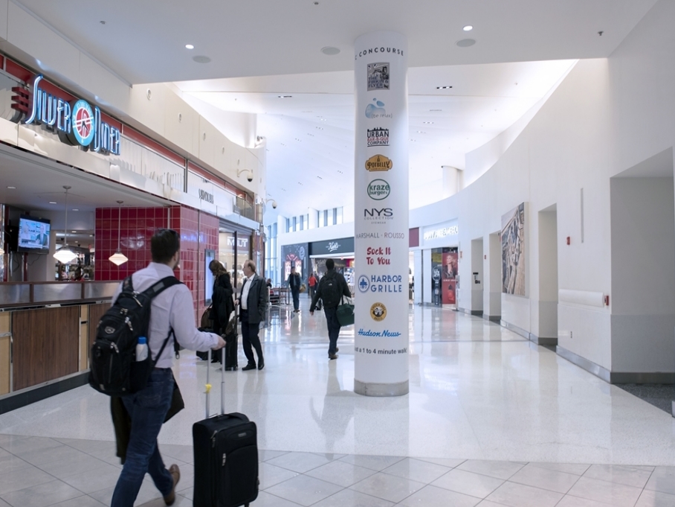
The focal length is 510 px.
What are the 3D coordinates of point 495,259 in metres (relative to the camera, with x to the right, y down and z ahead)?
(4.65, 0.17, 15.10)

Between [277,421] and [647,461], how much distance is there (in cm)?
309

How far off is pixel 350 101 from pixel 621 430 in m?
10.4

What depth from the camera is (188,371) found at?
290 inches

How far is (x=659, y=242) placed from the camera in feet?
21.8

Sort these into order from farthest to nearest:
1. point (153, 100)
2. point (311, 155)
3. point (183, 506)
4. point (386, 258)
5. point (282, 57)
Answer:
1. point (311, 155)
2. point (153, 100)
3. point (282, 57)
4. point (386, 258)
5. point (183, 506)

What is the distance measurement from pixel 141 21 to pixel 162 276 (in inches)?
182

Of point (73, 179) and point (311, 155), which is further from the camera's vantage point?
point (311, 155)

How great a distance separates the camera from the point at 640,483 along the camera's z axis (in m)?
3.45

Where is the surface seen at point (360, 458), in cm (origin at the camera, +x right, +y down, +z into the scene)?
(17, 156, 392)

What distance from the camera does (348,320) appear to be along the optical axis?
25.6 feet

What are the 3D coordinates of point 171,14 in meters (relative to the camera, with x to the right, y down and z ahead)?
(-1.90, -2.74, 5.87)

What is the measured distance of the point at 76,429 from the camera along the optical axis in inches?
183

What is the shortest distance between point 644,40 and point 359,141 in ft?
11.3

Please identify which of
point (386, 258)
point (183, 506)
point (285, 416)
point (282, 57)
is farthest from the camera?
point (282, 57)

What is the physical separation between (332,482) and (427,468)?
725 millimetres

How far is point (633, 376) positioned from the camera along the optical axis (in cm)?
660

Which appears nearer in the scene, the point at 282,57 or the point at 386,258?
the point at 386,258

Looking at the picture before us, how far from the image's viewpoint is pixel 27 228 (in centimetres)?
1065

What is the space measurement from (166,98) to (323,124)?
24.7 feet

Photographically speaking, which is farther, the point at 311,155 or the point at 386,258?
the point at 311,155

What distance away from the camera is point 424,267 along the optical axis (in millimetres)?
23349

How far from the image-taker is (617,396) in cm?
598
